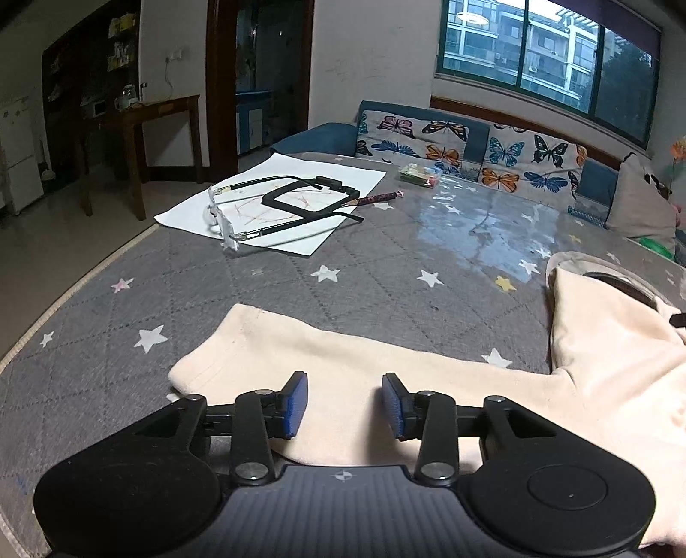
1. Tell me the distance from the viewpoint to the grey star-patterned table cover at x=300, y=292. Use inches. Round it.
The depth is 10 in.
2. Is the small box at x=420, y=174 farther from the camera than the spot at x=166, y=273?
Yes.
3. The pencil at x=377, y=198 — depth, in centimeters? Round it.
Around 40 cm.
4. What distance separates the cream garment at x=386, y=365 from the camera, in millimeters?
Depth: 184 mm.
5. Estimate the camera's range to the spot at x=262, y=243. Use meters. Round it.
I'd say 0.30 m.
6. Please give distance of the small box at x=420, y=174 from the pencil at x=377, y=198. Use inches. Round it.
Looks like 5 in.
